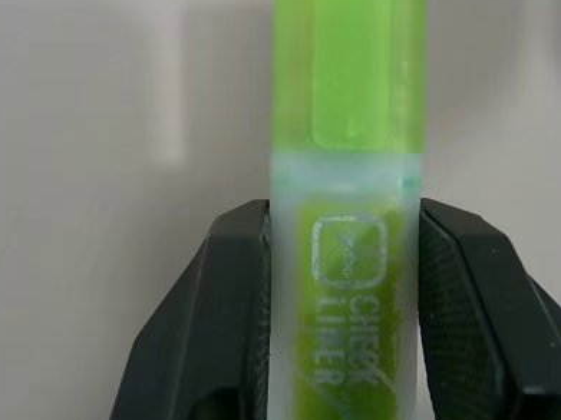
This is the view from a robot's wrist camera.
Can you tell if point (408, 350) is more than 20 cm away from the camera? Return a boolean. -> false
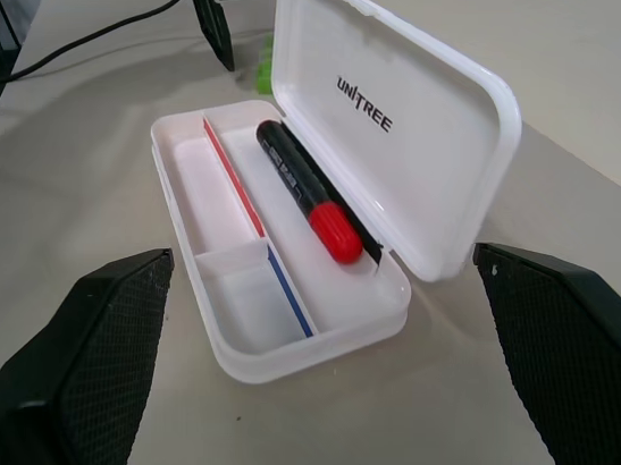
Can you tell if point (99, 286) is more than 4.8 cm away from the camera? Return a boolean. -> true
